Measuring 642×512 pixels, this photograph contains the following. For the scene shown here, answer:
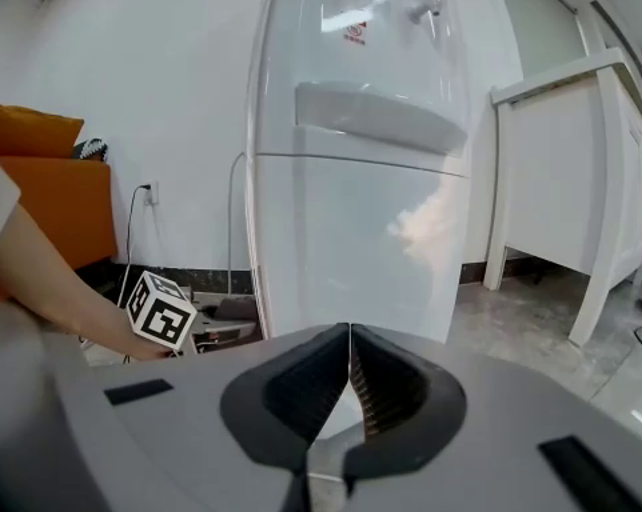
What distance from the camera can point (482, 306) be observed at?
0.568m

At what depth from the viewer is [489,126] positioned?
50.2cm

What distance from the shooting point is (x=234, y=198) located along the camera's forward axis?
0.670 meters

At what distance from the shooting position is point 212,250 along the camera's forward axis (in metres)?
0.737

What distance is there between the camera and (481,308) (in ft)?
1.825

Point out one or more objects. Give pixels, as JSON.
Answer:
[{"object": "white cabinet", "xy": [570, 148]}, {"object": "dispenser", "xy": [366, 122]}]

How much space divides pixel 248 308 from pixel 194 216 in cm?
52.2

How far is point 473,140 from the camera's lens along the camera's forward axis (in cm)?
53.1

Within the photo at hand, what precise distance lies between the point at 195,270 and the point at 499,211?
4.016ft

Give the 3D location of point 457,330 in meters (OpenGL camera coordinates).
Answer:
(0.382, -0.230, -0.494)

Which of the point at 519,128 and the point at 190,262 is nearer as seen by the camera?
the point at 519,128

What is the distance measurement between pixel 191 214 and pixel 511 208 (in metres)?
1.198

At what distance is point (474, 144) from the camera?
536mm

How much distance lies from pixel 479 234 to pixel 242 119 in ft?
3.258

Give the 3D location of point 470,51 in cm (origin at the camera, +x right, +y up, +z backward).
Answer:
(55.9, 79.4, -39.8)

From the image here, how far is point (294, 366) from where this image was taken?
2.97 inches
